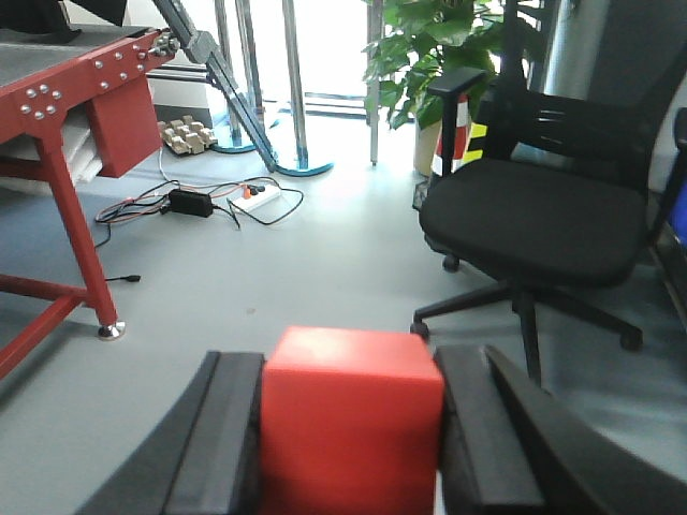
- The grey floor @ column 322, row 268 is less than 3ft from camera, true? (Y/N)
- N
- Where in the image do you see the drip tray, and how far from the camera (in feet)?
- drip tray not visible
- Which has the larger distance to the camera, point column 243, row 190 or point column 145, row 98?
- point column 243, row 190
